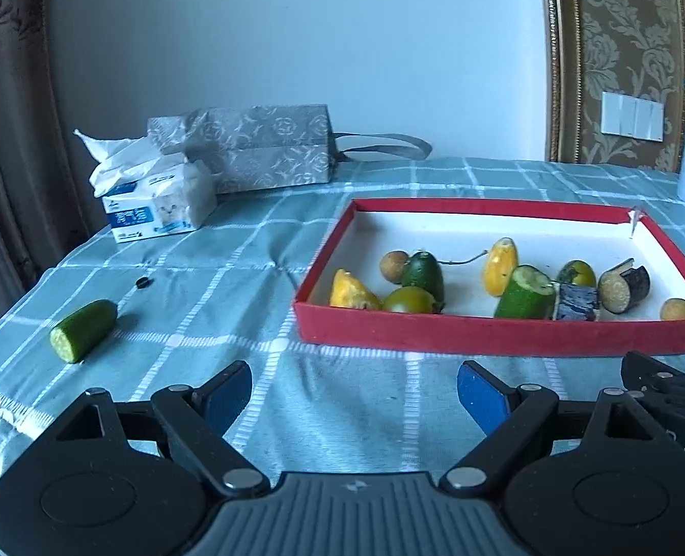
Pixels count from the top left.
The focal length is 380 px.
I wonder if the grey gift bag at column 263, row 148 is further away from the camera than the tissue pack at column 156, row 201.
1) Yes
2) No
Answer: 1)
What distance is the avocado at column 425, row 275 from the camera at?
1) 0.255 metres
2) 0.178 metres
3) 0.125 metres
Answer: 1)
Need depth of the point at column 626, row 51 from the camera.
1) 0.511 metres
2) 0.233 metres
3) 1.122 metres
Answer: 1)
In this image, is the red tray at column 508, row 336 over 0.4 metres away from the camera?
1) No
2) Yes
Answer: 1)
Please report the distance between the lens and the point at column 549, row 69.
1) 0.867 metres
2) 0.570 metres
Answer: 2)
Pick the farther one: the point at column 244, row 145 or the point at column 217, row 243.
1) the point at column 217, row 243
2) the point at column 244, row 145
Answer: 2)
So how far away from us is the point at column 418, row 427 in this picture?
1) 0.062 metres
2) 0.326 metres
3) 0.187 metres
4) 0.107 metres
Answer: 3)
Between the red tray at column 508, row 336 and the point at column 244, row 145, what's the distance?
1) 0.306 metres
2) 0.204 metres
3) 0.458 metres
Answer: 3)
